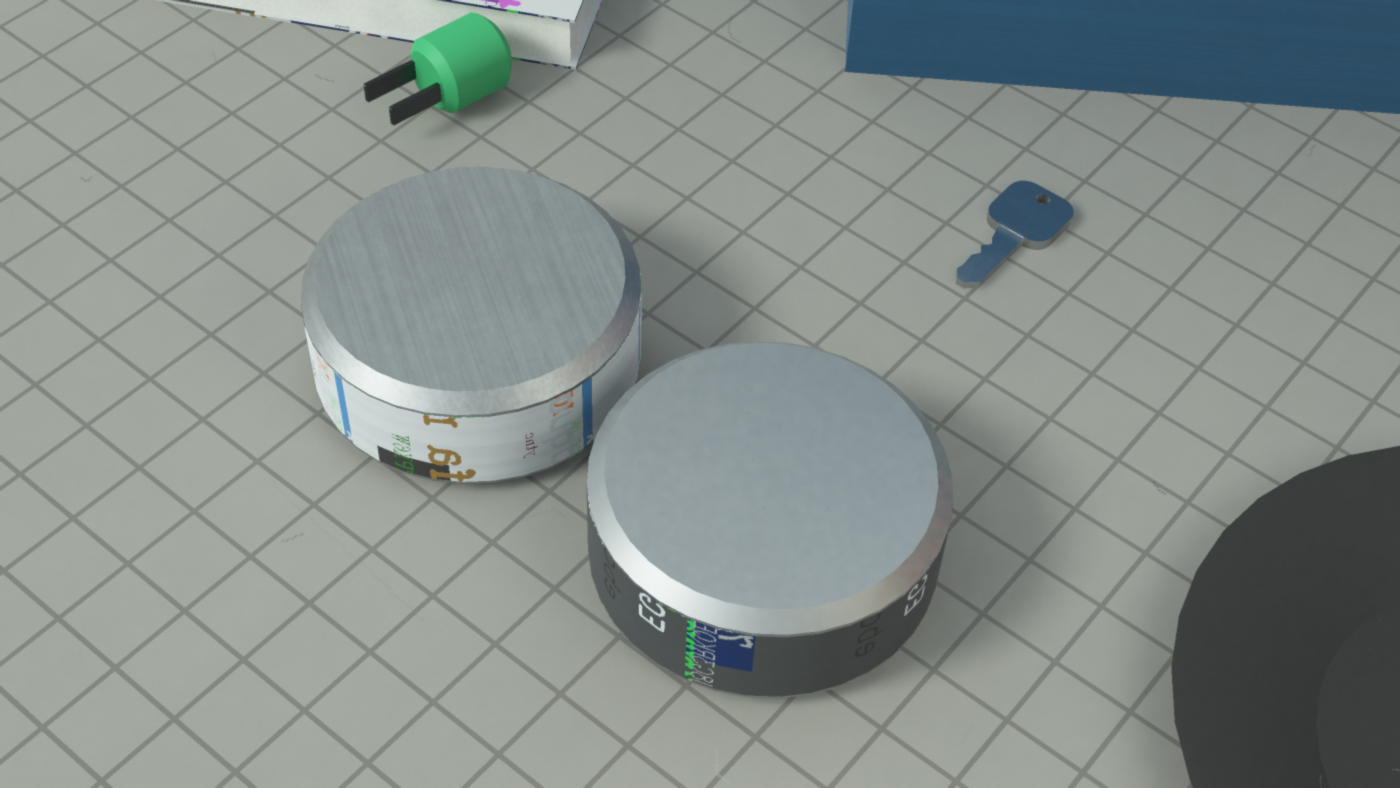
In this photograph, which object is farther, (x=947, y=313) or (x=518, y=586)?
(x=947, y=313)

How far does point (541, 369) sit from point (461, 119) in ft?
0.442

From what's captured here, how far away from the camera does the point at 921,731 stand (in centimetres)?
43.0

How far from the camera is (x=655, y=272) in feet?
1.702

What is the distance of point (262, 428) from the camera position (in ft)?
1.573

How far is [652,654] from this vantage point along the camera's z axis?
43.2 cm

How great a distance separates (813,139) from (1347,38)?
15.9 cm

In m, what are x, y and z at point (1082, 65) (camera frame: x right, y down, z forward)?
(0.115, -0.099, 0.566)

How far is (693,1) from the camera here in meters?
0.595

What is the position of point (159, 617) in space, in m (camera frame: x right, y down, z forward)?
(-0.127, 0.053, 0.442)

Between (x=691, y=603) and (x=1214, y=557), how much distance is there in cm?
12.8

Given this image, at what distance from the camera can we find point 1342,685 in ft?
1.431

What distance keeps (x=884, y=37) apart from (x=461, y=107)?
0.128 m

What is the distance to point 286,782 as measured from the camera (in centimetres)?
41.6

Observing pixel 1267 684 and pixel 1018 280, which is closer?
pixel 1267 684

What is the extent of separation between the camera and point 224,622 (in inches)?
17.41

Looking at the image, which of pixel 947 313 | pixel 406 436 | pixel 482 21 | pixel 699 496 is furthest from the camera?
pixel 482 21
